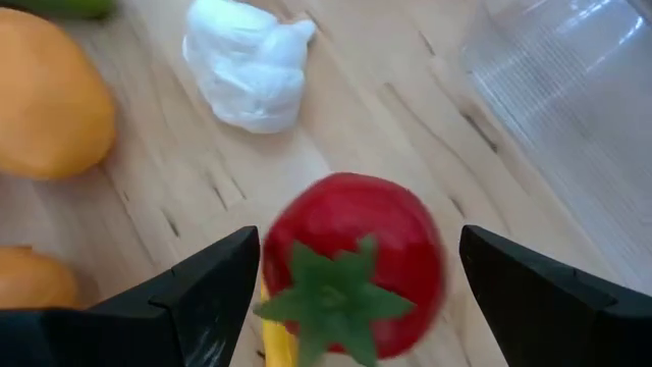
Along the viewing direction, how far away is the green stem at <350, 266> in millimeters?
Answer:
96 mm.
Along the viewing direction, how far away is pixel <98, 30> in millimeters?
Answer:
186 mm.
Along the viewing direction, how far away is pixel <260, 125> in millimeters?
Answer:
151 mm.
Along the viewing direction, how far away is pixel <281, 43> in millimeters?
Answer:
134 mm.
